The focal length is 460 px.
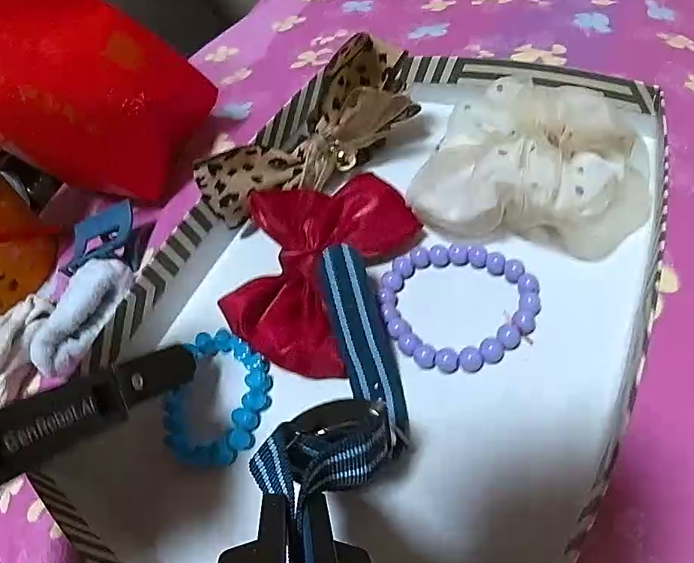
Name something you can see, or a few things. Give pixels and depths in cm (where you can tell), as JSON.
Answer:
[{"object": "blue bead bracelet", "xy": [237, 399]}, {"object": "purple bead bracelet", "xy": [458, 302]}, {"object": "watch", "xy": [360, 324], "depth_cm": 18.5}, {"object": "leopard bow", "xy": [315, 151], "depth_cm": 25.8}, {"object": "red bow", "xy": [315, 249]}, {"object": "cream scrunchie", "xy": [534, 166], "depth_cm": 18.9}]

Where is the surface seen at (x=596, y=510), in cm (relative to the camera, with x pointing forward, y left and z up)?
(9.9, -6.9, -5.5)

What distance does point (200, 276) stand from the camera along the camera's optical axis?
0.260 m

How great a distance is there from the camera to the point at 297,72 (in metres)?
0.423

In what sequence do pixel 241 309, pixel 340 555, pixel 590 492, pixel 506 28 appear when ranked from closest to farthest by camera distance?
pixel 340 555 → pixel 590 492 → pixel 241 309 → pixel 506 28

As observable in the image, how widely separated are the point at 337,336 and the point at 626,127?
17.8 centimetres

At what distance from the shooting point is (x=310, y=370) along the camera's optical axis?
0.194m

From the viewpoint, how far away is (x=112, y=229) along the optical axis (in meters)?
0.311

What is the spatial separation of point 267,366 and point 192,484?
0.208 feet

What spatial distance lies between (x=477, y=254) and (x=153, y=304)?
16.8 cm

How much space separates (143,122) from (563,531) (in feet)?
1.115

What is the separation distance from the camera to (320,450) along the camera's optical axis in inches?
5.12

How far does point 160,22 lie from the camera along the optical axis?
1074 mm

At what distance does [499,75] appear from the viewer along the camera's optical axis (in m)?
0.259

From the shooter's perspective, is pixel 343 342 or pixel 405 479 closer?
pixel 405 479

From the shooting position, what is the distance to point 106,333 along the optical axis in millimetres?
213

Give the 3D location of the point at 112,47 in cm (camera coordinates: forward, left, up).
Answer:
(26.4, 15.1, 17.5)

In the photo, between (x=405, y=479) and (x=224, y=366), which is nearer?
(x=405, y=479)
